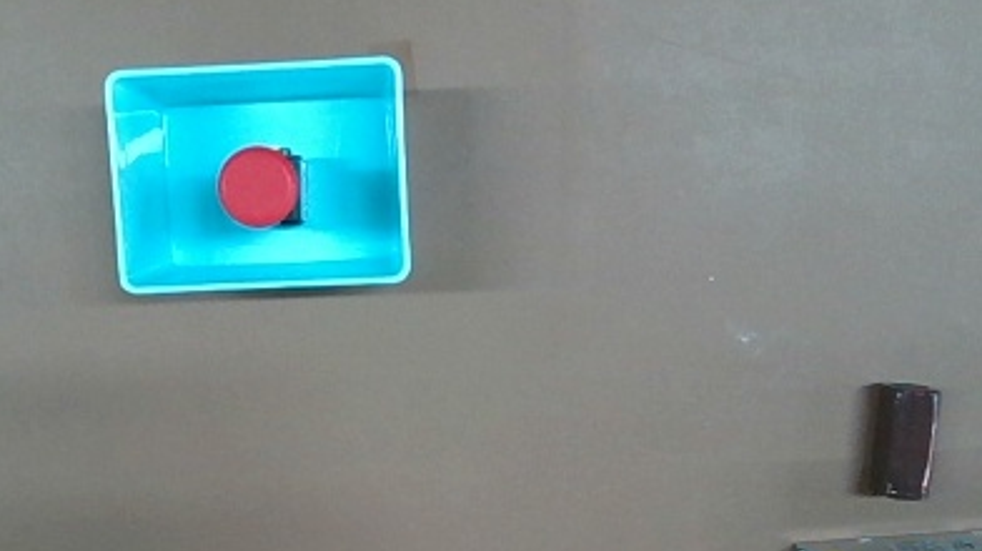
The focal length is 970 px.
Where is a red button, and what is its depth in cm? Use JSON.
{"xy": [261, 186], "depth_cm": 46.6}
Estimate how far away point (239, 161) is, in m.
0.466
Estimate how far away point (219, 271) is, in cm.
52.3
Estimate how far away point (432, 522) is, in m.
0.568
